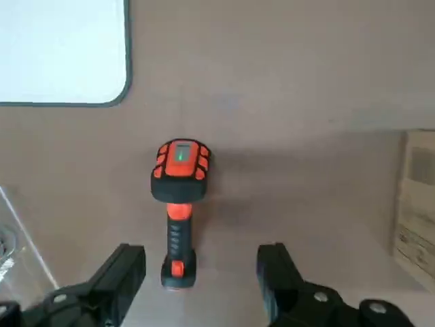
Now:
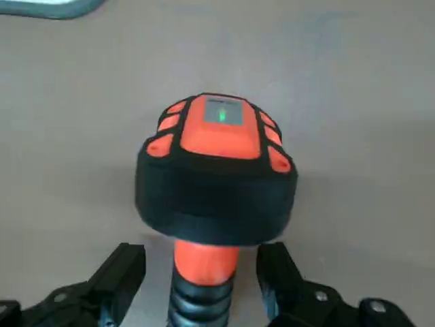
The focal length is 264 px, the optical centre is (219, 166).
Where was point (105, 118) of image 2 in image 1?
[131, 153]
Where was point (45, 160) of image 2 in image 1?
[104, 175]
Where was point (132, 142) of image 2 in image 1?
[145, 163]
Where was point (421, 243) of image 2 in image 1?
[286, 199]
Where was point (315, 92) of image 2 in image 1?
[228, 133]
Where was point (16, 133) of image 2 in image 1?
[89, 163]
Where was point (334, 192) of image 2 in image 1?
[242, 179]
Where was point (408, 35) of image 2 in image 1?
[269, 103]
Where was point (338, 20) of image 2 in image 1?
[236, 98]
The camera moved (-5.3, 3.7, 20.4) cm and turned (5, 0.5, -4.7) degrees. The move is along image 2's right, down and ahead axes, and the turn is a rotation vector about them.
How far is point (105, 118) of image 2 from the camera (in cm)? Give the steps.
In image 1: (131, 153)
Lens distortion: small
With the camera's turn undone = (131, 153) rotated by (-5, -0.5, 4.7) degrees = (129, 169)
Disparity in y = 169 − 118 = 51 px
Pixels from centre = 169 − 166 = 3 px
Depth = (focal length × move down − pixels from centre × move ahead) / disparity = (264 × 3.7 − 3 × 20.4) / 51 = (976.8 − 61.2) / 51 = 915.6 / 51 = 18.0 cm
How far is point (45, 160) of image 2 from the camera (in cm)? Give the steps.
In image 1: (104, 175)
Lens distortion: small
With the camera's turn undone = (104, 175) rotated by (-5, -0.5, 4.7) degrees = (99, 189)
Disparity in x = 99 − 45 = 54 px
Pixels from centre = 99 − 219 = -120 px
Depth = (focal length × move right − pixels from centre × move ahead) / disparity = (264 × (-5.3) − (-120) × 20.4) / 54 = (-1399.2 − (-2448)) / 54 = 1048.8 / 54 = 19.4 cm
